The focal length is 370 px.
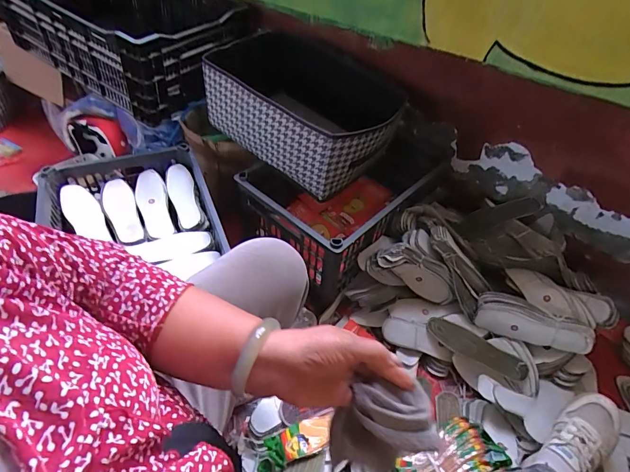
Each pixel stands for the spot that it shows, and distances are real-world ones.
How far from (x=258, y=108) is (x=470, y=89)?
52.4 cm

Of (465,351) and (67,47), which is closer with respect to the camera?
(465,351)

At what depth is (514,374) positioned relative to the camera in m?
0.831

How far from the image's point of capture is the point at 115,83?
1.042 meters

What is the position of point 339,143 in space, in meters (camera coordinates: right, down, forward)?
(0.051, -0.190, 0.758)

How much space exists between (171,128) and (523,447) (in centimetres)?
121.8

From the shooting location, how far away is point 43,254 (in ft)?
0.940

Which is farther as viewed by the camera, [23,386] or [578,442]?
[578,442]

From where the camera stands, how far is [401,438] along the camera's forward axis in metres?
0.359

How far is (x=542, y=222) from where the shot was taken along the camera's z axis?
102.2cm

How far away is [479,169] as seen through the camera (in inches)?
41.32

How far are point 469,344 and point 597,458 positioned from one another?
0.285 meters

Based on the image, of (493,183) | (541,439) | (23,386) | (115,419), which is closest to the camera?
(23,386)

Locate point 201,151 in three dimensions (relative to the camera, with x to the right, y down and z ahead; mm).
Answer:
(-329, -246, 1077)

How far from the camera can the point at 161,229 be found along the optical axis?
87.9cm

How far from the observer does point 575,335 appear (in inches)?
31.87

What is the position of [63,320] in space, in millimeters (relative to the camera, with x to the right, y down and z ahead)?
(-171, 58, 253)

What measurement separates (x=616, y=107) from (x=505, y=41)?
0.273 metres

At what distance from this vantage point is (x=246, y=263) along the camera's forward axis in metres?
0.496

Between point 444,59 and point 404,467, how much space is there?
34.56 inches

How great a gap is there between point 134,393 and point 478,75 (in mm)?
952

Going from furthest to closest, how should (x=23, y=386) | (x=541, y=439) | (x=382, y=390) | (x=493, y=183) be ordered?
1. (x=493, y=183)
2. (x=541, y=439)
3. (x=382, y=390)
4. (x=23, y=386)

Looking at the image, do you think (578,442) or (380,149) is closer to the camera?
(578,442)
